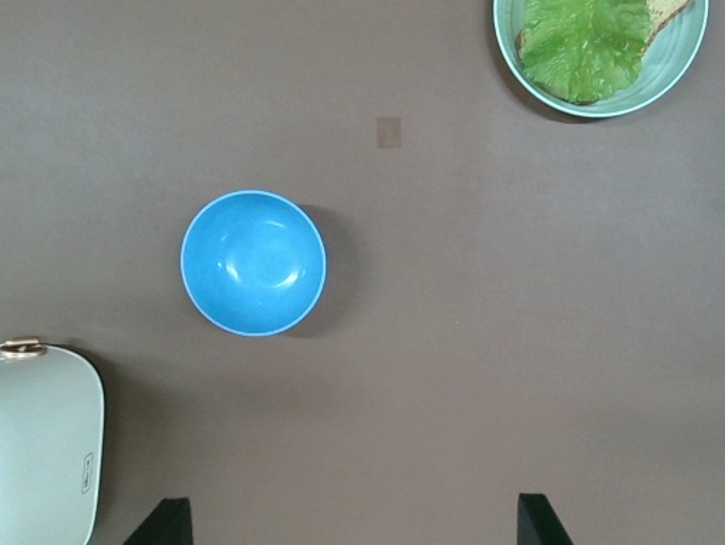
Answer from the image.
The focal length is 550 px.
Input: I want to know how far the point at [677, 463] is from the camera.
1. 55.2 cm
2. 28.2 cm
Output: 1. 55.2 cm
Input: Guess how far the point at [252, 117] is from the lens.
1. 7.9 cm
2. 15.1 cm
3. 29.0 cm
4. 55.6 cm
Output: 4. 55.6 cm
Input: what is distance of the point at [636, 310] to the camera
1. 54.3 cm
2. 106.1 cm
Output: 1. 54.3 cm
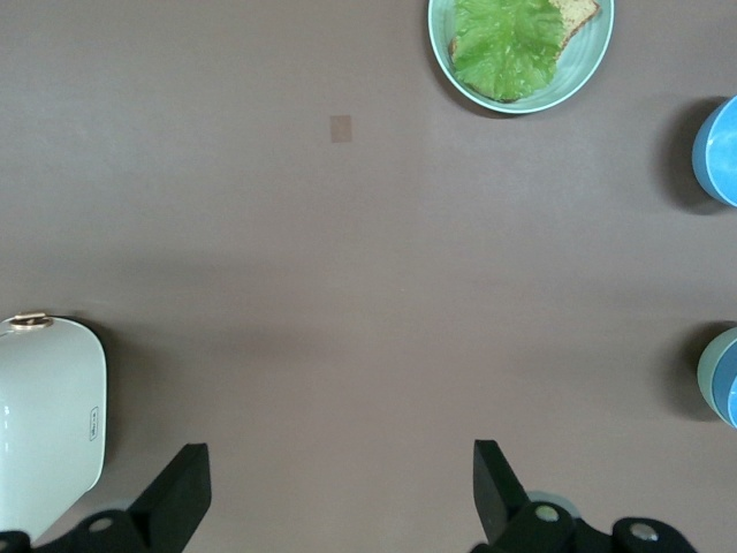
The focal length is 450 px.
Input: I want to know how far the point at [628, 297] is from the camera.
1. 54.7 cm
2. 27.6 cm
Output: 1. 54.7 cm
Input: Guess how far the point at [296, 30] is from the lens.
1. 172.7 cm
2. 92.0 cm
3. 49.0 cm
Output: 3. 49.0 cm
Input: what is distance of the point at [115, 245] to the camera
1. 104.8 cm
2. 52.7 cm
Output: 2. 52.7 cm
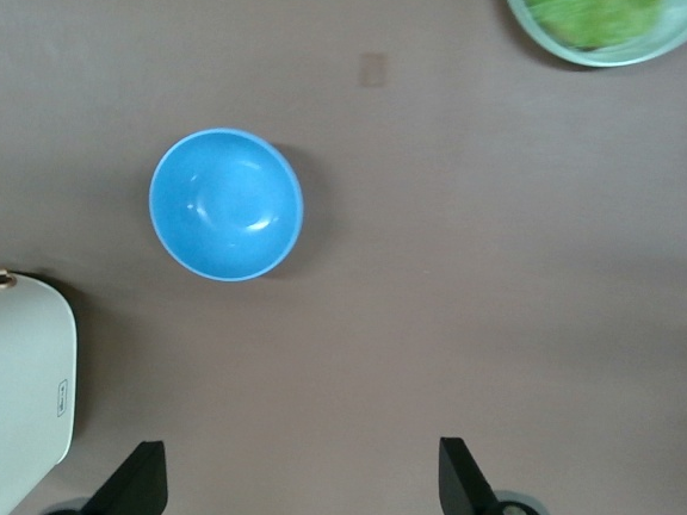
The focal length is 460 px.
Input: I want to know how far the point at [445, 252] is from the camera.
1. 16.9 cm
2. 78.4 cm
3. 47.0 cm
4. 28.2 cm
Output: 3. 47.0 cm
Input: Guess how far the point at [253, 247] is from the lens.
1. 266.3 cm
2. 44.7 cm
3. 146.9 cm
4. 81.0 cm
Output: 2. 44.7 cm
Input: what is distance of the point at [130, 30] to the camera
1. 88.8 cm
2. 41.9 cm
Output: 2. 41.9 cm
